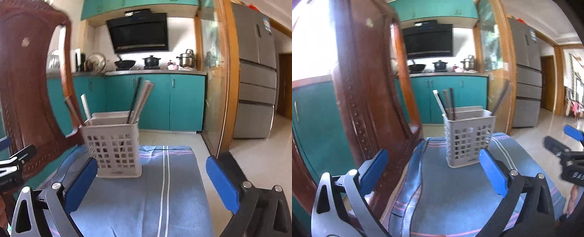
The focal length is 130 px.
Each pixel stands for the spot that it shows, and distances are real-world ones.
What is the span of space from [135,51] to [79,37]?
3.118 feet

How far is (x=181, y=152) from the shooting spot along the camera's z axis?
1.362 feet

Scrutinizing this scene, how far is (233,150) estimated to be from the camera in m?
1.155

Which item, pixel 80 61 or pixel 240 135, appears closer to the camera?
pixel 80 61

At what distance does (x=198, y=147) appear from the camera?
50.80 inches

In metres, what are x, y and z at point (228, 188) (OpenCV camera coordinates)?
(0.052, 0.045, 0.062)

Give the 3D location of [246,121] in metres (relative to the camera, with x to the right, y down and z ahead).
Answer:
(1.217, 0.036, 1.250)

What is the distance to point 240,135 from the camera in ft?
4.308

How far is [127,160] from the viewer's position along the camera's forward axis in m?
0.315

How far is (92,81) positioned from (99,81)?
143 mm

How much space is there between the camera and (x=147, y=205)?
230 millimetres

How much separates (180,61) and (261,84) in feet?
3.839

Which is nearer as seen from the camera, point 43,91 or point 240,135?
point 43,91

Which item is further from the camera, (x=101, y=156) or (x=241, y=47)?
(x=241, y=47)

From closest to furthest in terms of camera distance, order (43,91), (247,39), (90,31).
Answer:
(43,91), (247,39), (90,31)

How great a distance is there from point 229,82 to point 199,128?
0.865m

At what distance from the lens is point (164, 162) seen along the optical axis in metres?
0.376

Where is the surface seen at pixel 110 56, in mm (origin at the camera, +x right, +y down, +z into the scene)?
(-597, -1020, 1941)

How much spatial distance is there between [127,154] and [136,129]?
2.67 inches

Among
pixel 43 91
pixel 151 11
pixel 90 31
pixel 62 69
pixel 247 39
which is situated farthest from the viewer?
pixel 90 31

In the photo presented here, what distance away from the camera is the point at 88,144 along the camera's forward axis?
0.979 ft

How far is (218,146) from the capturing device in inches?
38.11

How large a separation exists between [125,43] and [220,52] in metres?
1.444
